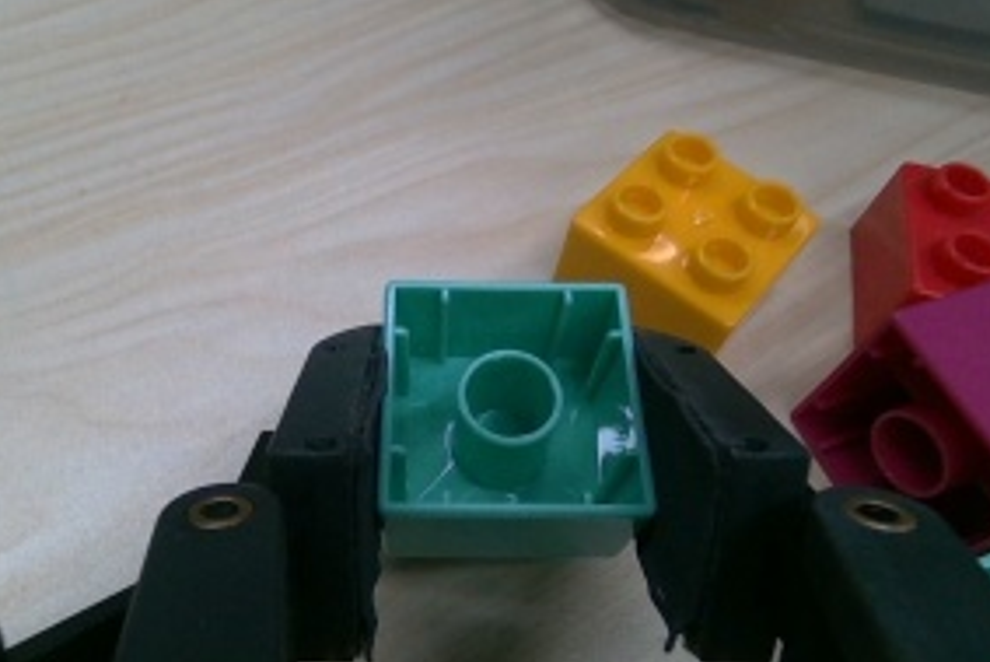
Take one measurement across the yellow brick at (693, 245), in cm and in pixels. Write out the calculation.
Real span ≈ 3.1 cm
Edge pixels: (602, 190), (767, 290)
Span in pixels = √((767 − 602)² + (290 − 190)²) = 193 px
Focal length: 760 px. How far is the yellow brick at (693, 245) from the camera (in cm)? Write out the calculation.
Distance = focal length × real span / span in pixels = 760 × 3.1 / 193 = 12.2 cm
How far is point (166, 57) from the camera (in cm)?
17.1
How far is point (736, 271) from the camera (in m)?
0.122
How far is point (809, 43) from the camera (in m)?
0.178
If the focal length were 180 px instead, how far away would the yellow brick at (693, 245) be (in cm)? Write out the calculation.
Distance = focal length × real span / span in pixels = 180 × 3.1 / 193 = 2.9 cm
